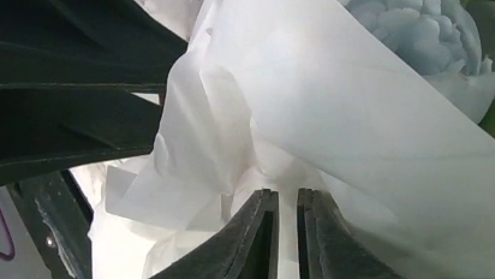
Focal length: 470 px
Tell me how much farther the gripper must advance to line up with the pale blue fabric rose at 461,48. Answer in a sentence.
Along where the gripper points, the separation between its tips and the pale blue fabric rose at 461,48 is 0.7 cm.
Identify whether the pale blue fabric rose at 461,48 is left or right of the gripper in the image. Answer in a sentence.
In this image, the pale blue fabric rose at 461,48 sits on the gripper's right.
